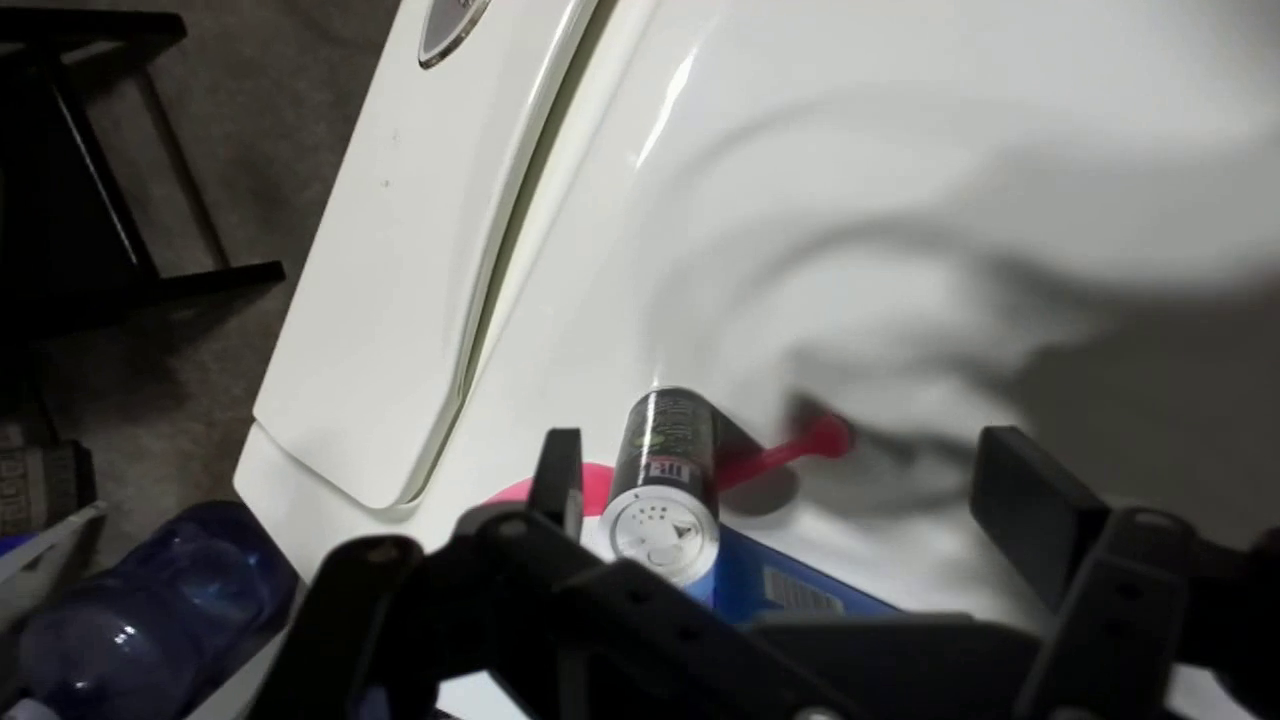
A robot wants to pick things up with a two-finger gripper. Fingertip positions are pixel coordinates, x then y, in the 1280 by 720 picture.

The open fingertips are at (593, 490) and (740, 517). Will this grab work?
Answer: Yes

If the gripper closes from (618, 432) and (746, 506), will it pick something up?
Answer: Yes

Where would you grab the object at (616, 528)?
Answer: [[578, 433], [762, 545]]

